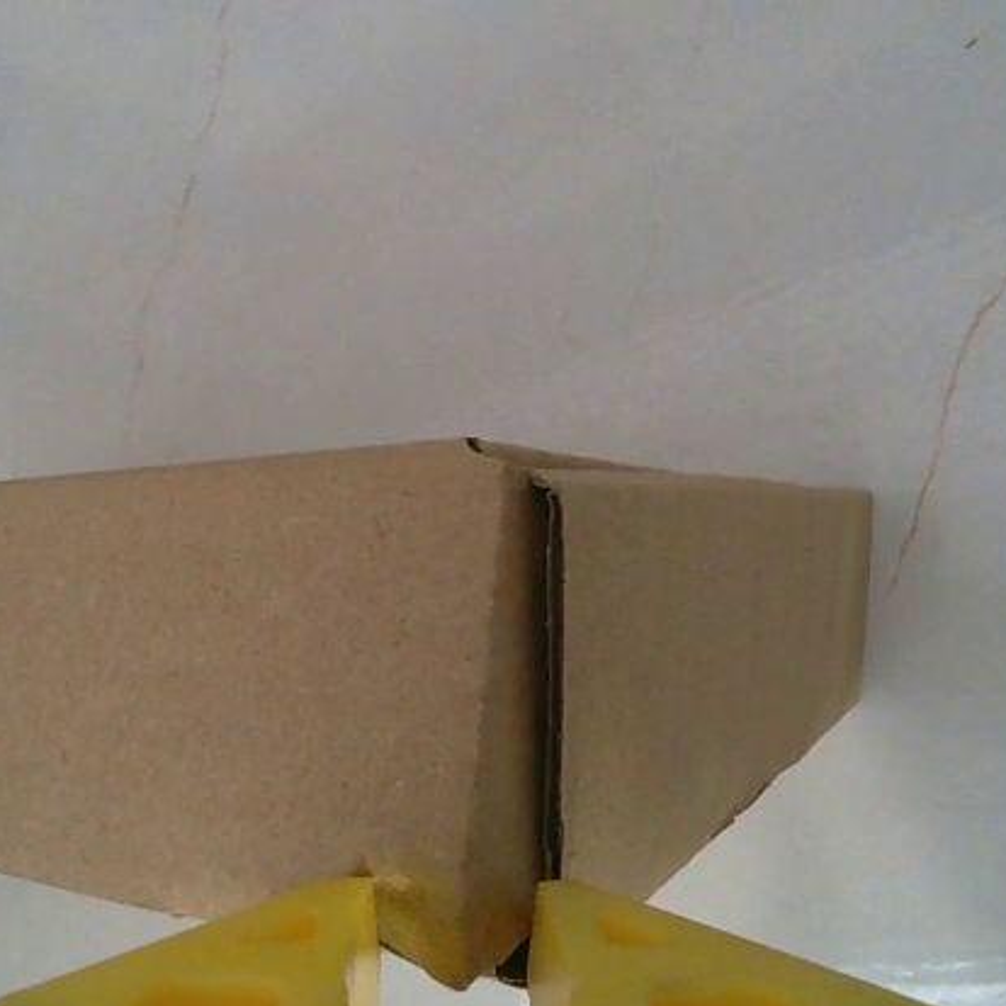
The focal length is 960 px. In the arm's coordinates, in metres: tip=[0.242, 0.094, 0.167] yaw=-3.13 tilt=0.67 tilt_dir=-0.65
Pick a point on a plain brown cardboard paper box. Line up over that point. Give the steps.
Plain brown cardboard paper box: at (458, 669)
Spot straight below the gripper: (463, 924)
Offset right in the image ~ -0.002 m
Offset up in the image ~ 0.025 m
Image right, in the arm's axes = (cos(yaw), sin(yaw)) = (cos(-3.13), sin(-3.13)) = (-1.000, -0.012)
Image up, in the arm's axes = (-sin(yaw), cos(yaw)) = (0.012, -1.000)
Move = offset right * image right + offset up * image up = -0.002 * (-1.000, -0.012) + 0.025 * (0.012, -1.000) = (0.002, -0.025) m
Target = tip + move = (0.242, 0.094) + (0.002, -0.025) = (0.244, 0.069) m
Distance to move = sqrt(0.002**2 + (-0.025)**2) = 0.025 m
Lined up before the move (within 0.02 m)? 0.025 >= 0.02, so no
